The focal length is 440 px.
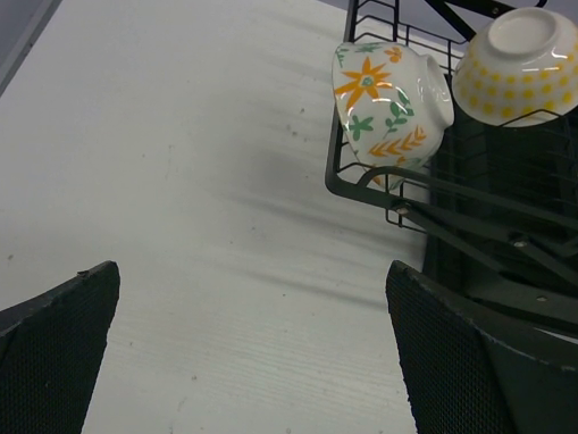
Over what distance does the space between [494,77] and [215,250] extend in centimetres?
29.8

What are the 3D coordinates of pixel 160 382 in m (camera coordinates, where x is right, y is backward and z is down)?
(-0.109, -0.368, 0.140)

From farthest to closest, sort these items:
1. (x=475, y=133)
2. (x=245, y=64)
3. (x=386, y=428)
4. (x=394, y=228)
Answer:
(x=245, y=64)
(x=394, y=228)
(x=475, y=133)
(x=386, y=428)

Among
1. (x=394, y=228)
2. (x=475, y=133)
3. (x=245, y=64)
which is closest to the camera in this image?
(x=475, y=133)

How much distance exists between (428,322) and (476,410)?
2.8 centimetres

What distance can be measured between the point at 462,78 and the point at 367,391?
1.010 ft

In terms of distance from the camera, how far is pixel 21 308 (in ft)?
0.33

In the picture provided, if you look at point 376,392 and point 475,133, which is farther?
point 475,133

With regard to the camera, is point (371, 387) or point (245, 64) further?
point (245, 64)

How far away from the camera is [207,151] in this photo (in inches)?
18.69

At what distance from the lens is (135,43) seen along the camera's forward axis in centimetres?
51.1

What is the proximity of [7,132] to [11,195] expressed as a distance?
0.236 ft

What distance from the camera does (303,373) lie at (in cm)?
40.4

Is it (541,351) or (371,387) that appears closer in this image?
(541,351)

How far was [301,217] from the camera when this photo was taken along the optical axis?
0.47m

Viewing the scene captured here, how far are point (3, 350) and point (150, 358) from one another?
0.31 m

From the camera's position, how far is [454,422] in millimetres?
98

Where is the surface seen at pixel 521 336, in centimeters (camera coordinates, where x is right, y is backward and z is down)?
(4.5, -8.7, 2.3)

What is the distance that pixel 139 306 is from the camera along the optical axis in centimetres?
39.0

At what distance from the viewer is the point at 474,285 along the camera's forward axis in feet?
1.34

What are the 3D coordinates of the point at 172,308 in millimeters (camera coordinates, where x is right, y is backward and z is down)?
(-106, -397, 83)

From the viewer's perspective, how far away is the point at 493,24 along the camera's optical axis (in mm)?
400

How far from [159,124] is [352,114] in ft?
0.83
